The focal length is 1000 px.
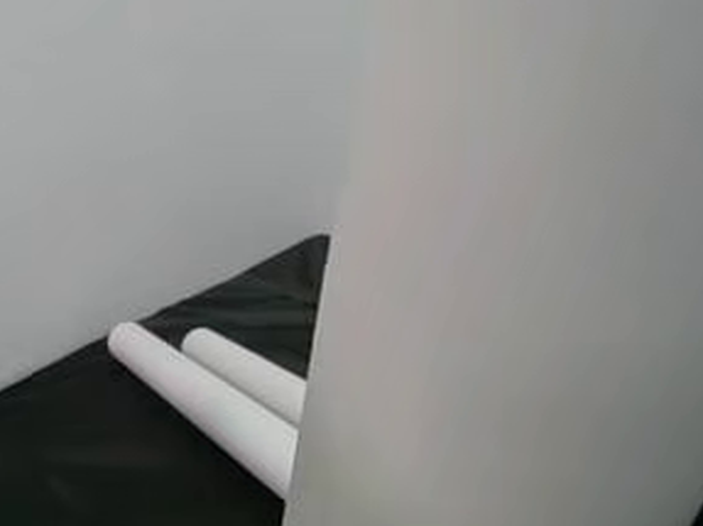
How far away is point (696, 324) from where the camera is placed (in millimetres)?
65

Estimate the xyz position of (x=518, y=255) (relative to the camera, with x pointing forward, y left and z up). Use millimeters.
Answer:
(62, -10, 0)

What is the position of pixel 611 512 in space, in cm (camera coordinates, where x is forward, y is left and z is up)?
(7.2, -1.8, -1.8)

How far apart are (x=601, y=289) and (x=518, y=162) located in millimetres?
10

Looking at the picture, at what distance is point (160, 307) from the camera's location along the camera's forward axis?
0.741m

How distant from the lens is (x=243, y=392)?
55.0 centimetres

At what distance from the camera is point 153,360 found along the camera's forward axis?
0.612m

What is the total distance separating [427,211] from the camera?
0.214 ft

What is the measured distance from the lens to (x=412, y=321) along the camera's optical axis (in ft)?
0.223

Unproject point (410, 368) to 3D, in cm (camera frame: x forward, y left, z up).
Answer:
(6.9, -0.4, -0.7)

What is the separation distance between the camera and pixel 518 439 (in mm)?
69

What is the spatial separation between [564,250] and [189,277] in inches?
27.86

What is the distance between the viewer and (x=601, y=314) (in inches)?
2.52

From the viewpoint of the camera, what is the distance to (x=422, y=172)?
0.212ft

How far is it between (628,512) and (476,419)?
0.014m

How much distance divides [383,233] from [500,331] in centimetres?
1.0
